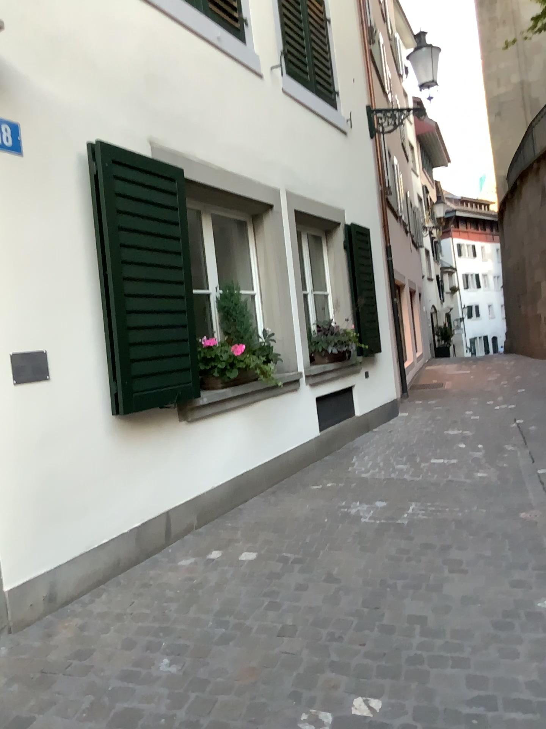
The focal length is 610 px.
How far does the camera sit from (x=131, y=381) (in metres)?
3.45

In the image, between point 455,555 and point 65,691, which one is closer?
point 65,691

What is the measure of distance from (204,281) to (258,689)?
10.5ft

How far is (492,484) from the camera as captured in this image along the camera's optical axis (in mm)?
4398

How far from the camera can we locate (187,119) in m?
4.25

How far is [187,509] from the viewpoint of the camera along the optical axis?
393cm

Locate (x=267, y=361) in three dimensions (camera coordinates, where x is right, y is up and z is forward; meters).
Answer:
(-0.04, -0.04, 4.89)

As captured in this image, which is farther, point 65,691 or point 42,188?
point 42,188

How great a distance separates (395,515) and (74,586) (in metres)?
1.99

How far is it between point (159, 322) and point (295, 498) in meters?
1.72

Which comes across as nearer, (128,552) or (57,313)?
(57,313)

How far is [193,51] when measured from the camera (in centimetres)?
440

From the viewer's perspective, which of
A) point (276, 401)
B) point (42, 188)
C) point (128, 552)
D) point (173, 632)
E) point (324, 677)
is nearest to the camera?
point (324, 677)

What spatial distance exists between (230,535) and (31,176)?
2.33m

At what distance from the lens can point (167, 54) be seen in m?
4.08

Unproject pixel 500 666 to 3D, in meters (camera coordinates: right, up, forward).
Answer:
(0.85, -1.15, 2.24)

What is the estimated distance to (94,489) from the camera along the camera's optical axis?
3244mm

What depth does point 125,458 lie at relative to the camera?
11.4 feet

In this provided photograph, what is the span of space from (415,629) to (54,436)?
1.90 meters

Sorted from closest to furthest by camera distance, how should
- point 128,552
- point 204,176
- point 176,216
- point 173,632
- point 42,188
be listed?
point 173,632
point 42,188
point 128,552
point 176,216
point 204,176

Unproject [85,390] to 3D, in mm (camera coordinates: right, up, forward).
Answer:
(-995, -179, 3229)

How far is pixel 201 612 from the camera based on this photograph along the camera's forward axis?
2768 mm

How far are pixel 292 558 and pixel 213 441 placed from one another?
1.23 metres
